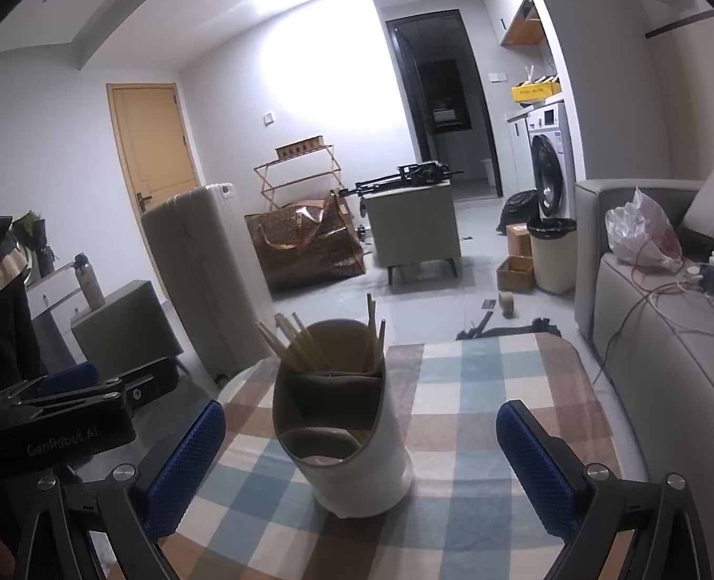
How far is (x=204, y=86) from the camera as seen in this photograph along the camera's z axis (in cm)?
255.1

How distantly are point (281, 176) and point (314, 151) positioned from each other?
41.3 cm

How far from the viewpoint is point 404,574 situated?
209mm

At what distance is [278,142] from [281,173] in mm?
330

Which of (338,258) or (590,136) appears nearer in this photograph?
(590,136)

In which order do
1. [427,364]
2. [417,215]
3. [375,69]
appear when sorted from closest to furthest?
[427,364] → [417,215] → [375,69]

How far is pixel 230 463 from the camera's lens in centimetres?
38.7

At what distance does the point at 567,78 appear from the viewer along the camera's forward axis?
37.47 inches

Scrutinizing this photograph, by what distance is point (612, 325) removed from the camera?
637 mm

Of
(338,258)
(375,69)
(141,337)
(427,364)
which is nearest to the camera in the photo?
(427,364)

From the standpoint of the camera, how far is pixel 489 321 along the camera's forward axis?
3.883 ft

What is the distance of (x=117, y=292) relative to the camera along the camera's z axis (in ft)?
4.099

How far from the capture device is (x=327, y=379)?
0.287 meters

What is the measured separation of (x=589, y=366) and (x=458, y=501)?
2.569 feet

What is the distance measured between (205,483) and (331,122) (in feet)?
8.959

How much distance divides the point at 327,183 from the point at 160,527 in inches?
105.62

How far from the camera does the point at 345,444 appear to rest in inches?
9.95

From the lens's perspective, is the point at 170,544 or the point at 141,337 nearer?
the point at 170,544

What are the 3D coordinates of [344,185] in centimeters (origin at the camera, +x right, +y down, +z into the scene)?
(-10.5, -87.6, 263.9)

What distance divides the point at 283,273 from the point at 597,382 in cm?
170.5

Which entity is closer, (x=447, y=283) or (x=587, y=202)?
(x=587, y=202)

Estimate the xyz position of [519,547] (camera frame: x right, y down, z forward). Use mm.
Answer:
(149, 233, 199)

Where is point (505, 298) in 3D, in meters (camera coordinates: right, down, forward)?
(0.576, 0.027, 1.173)
